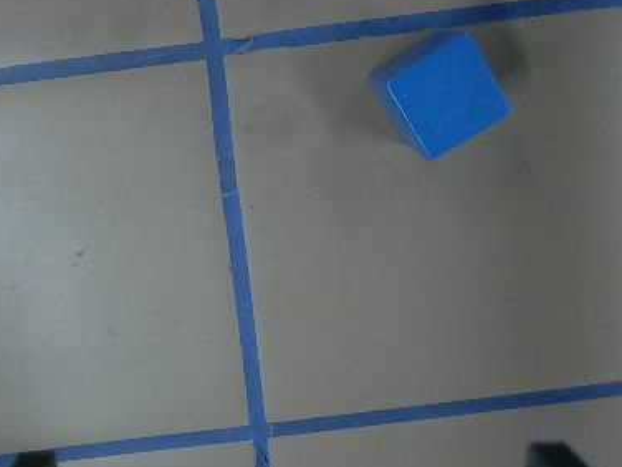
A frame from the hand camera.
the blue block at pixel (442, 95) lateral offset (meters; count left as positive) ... -0.095
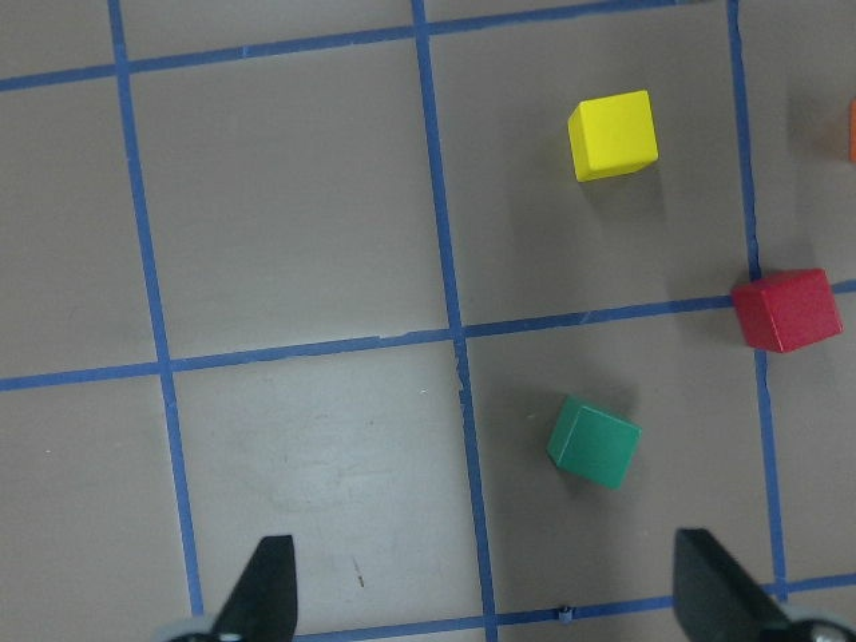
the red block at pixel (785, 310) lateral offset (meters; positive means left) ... -0.241
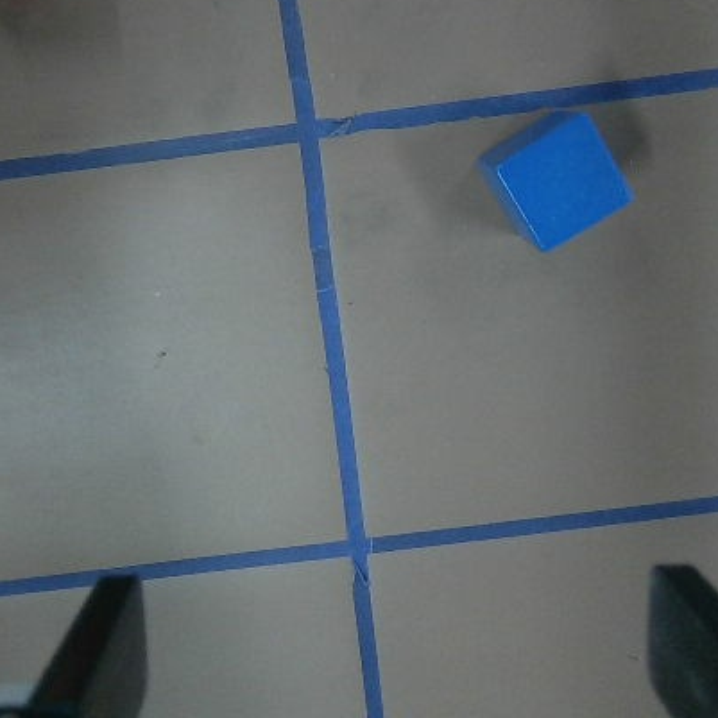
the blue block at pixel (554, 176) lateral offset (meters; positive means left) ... -0.092
